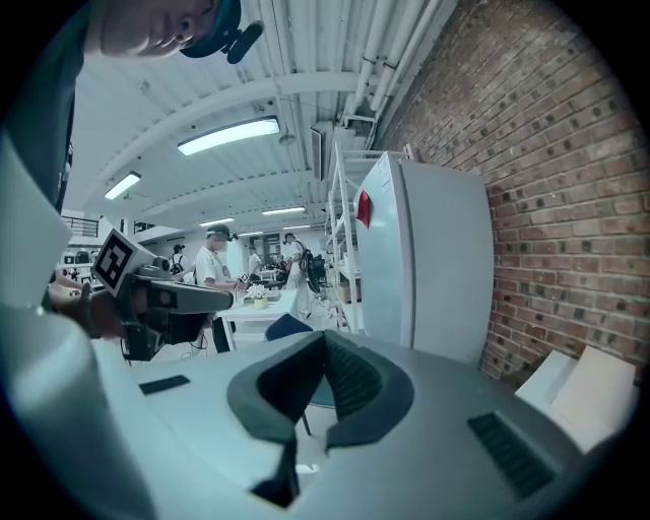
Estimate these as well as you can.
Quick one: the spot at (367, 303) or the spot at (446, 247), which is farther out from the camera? spot at (367, 303)
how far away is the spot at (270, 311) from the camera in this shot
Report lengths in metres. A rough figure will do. 1.1
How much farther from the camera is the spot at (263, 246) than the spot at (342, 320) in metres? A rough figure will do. 1.8
